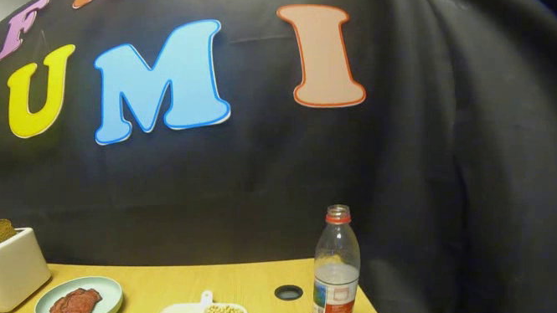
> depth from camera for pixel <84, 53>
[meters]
0.554 m.
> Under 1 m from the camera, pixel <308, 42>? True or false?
True.
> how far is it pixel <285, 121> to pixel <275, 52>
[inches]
6.9 in.
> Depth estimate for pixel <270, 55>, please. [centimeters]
54.0 cm.
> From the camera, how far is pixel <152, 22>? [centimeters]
55.1 cm.
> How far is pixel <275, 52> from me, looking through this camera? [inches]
21.3 in.
